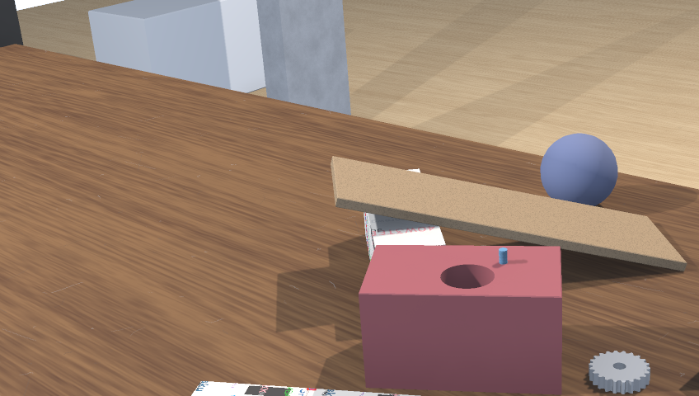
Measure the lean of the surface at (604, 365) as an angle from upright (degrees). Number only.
90
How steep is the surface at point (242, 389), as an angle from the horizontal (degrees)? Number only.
0
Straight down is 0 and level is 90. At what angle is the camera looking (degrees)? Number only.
68
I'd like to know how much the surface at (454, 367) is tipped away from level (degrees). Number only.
90
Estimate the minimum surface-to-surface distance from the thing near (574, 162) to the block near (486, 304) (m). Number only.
0.169
